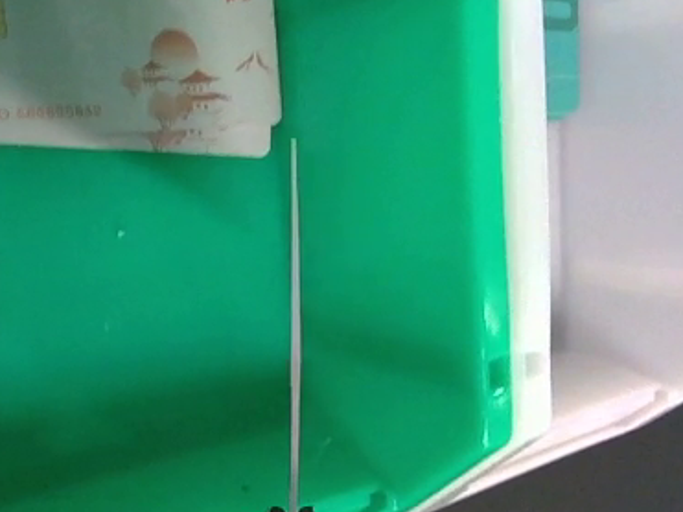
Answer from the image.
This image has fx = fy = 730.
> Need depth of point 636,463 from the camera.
~325 mm
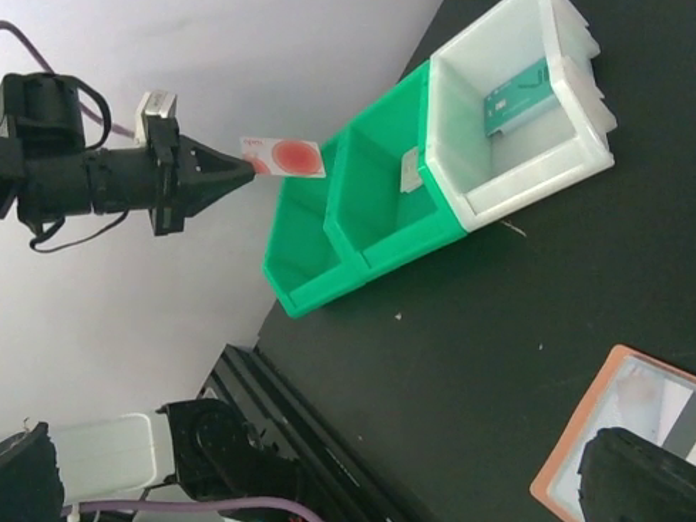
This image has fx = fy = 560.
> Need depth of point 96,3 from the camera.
~619 mm
